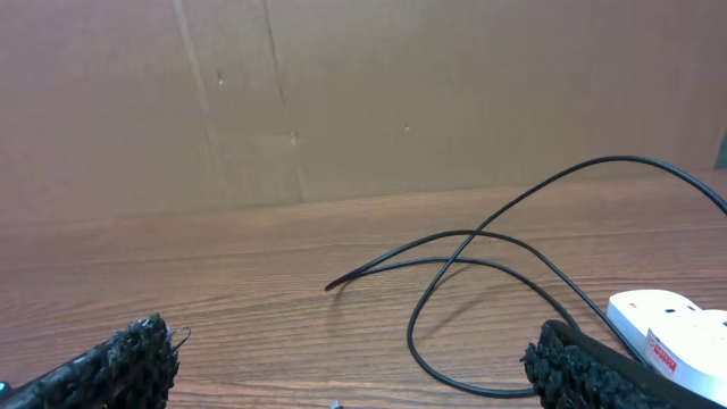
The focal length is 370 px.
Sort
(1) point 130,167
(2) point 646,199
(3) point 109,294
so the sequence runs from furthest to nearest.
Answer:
(1) point 130,167 → (2) point 646,199 → (3) point 109,294

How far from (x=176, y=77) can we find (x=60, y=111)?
235mm

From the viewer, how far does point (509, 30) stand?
0.523 meters

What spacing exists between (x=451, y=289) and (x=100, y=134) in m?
0.654

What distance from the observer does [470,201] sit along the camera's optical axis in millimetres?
575

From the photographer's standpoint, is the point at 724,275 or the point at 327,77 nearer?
the point at 724,275

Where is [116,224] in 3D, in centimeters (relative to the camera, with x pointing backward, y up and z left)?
(-68.6, -4.1, 45.7)

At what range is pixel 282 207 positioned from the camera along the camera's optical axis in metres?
0.654

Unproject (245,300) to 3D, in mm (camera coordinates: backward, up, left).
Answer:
(-423, -113, 131)

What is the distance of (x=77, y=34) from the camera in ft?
1.929

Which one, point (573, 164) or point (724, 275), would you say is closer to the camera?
point (724, 275)

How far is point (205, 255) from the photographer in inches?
21.04

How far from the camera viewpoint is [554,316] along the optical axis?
0.340 m

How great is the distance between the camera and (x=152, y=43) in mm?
582

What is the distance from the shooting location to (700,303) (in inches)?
12.97

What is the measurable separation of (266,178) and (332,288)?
0.303 m

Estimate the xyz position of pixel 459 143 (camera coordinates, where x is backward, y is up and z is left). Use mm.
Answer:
(-595, 95, -161)

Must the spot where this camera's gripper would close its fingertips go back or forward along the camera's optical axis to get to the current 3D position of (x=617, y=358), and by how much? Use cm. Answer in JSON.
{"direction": "back", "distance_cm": 2.4}

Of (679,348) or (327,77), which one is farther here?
(327,77)

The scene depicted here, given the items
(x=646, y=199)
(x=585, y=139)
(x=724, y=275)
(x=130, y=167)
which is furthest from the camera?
(x=130, y=167)

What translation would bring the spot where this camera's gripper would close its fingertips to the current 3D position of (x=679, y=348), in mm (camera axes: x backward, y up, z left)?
(-146, -61, -211)

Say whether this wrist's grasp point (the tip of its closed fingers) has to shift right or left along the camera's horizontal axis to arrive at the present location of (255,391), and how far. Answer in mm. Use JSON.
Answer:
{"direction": "left", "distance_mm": 88}

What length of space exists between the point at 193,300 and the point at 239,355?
125 millimetres

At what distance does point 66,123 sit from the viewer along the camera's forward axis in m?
0.650

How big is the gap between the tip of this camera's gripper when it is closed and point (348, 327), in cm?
28.2

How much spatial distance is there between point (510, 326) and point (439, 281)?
9.3cm

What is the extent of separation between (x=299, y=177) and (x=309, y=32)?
23.5 centimetres
